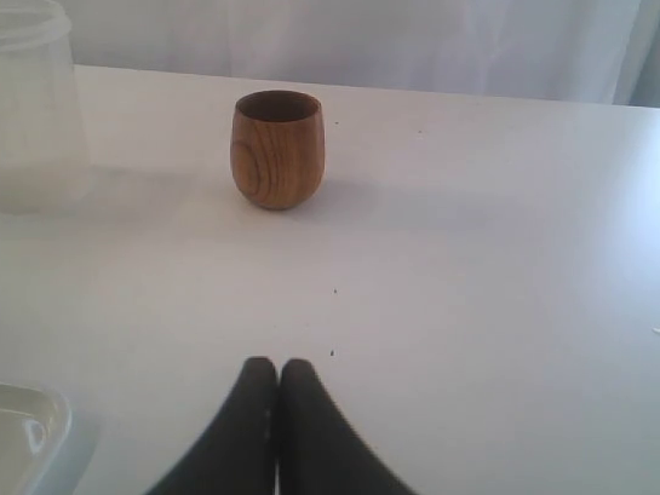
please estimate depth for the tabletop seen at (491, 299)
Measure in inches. 16 in
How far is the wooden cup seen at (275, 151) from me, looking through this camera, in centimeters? 48 cm
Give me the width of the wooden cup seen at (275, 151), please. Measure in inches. 3 in
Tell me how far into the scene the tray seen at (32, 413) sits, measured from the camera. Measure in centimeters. 33 cm
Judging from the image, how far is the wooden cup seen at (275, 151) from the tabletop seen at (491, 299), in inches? 8 in
